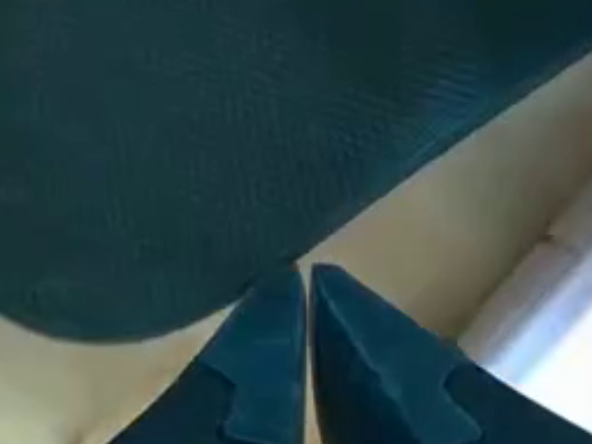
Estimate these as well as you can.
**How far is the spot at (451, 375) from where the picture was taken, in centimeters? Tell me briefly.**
The estimated depth of the spot at (451, 375) from the camera is 7.5 cm.

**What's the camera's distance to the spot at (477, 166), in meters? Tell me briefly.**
The spot at (477, 166) is at a depth of 0.132 m.

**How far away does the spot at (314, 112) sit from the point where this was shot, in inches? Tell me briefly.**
The range from the camera to the spot at (314, 112) is 4.4 in.

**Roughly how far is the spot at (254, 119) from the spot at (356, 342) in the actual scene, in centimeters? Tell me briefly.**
Measured point to point, the spot at (254, 119) and the spot at (356, 342) are 4.3 cm apart.

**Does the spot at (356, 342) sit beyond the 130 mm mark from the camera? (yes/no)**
No

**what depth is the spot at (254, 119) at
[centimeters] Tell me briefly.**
The distance between the lens and the spot at (254, 119) is 11.2 cm.

